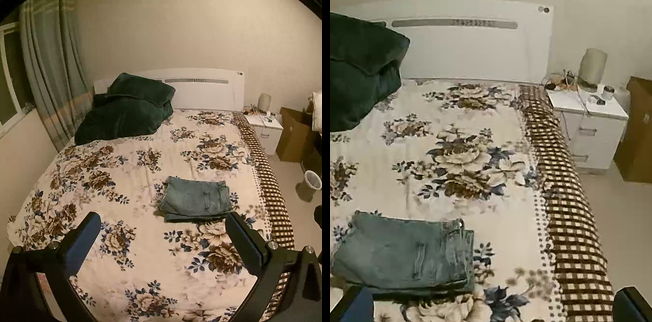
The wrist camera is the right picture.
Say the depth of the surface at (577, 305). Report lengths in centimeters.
59.8 centimeters
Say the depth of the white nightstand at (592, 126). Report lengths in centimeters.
154.1 centimeters
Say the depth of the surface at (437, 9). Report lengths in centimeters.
142.2 centimeters
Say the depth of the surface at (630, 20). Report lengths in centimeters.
147.5 centimeters
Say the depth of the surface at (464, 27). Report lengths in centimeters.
147.4 centimeters
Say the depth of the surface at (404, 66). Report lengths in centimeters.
154.8 centimeters
